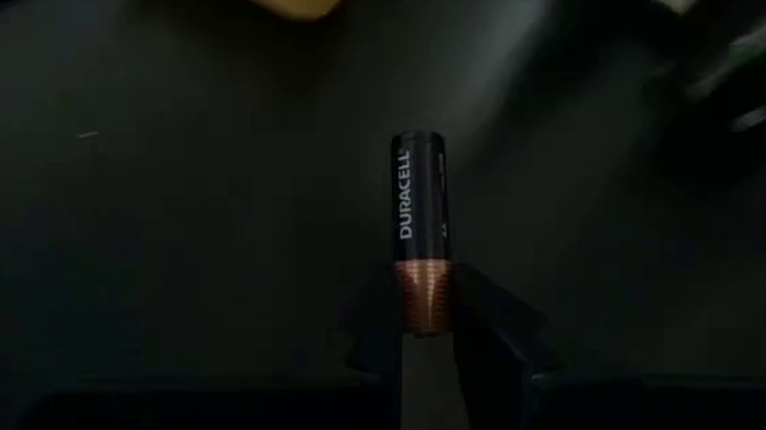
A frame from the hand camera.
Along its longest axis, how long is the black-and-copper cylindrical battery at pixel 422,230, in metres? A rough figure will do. around 0.05 metres
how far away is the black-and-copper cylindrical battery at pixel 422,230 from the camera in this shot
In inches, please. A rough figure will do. around 4 inches
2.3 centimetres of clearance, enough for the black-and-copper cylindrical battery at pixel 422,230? yes
